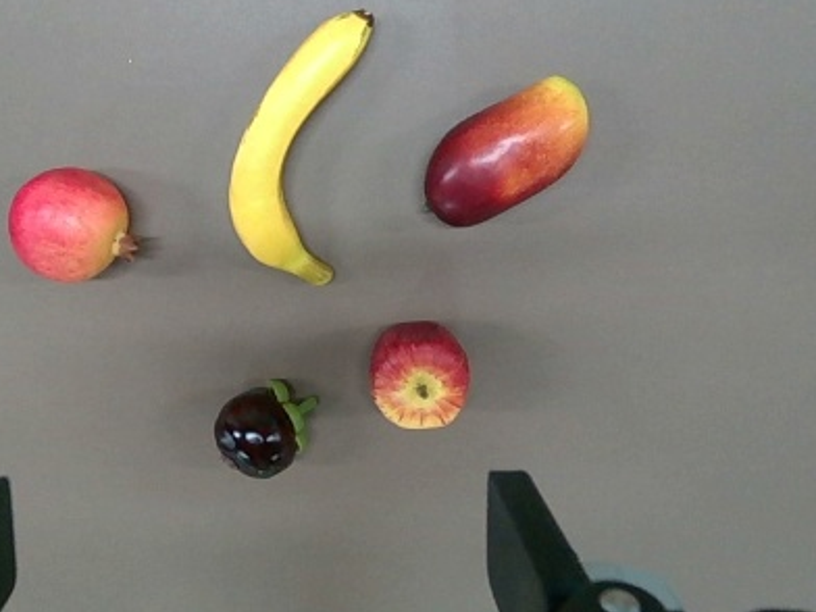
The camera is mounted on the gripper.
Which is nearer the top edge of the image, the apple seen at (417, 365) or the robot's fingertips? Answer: the apple seen at (417, 365)
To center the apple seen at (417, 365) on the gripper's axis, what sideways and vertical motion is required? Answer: 0.082 m right, 0.085 m down
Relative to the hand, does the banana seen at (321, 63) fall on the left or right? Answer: right
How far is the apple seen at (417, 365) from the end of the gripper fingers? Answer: 0.374 m
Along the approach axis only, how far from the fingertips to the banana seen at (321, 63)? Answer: 0.368 m
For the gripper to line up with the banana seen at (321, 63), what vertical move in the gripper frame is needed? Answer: 0.111 m up
